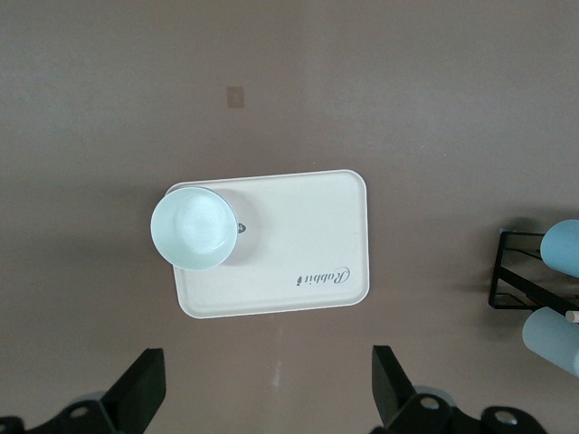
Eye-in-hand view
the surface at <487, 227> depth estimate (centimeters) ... 56
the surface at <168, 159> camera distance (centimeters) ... 52
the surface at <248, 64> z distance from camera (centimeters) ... 50
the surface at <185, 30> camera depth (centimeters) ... 48
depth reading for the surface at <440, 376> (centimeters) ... 61
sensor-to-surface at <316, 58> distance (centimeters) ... 50
